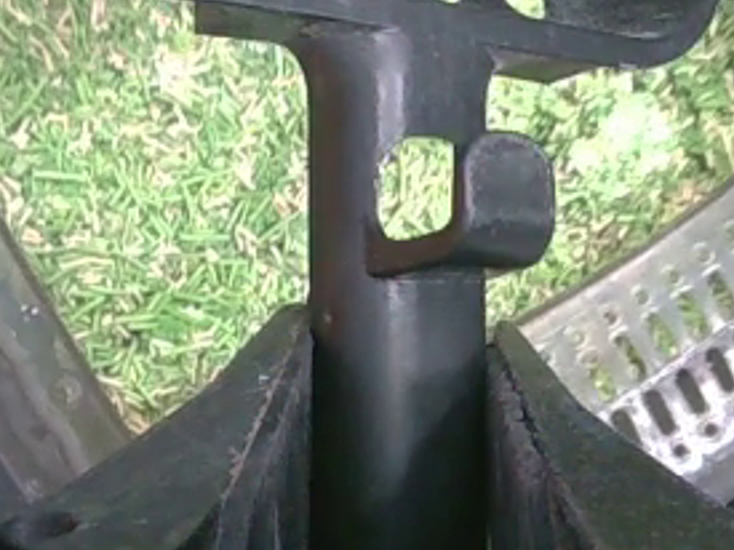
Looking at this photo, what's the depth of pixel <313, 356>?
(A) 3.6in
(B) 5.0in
B
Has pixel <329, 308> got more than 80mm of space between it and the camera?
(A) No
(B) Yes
B
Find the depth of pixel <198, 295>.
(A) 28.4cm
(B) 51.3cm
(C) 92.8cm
A
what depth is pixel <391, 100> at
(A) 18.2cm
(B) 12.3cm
B
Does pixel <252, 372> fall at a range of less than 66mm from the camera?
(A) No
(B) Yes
A
